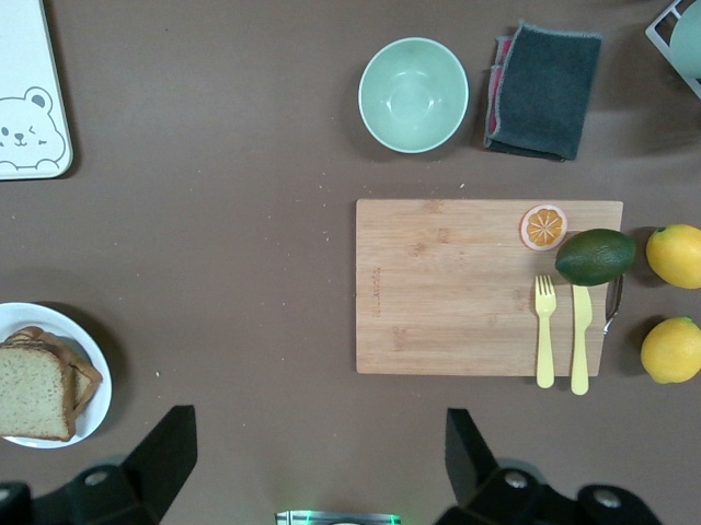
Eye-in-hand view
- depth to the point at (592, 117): 50.9 centimeters
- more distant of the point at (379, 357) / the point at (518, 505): the point at (379, 357)
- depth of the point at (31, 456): 66.6 centimeters
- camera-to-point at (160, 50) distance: 51.8 centimeters
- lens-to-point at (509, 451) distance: 61.5 centimeters
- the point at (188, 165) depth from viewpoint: 54.8 centimeters
